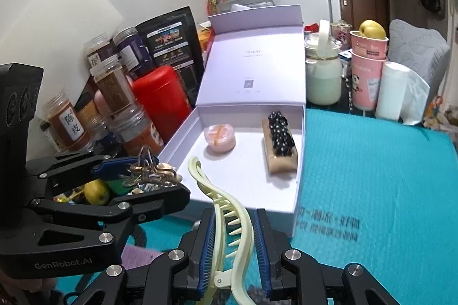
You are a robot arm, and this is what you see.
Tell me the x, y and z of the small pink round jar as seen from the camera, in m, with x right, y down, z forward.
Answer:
(-0.027, -0.039, 0.365)
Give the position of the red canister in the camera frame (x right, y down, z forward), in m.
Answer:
(-0.144, -0.131, 0.376)
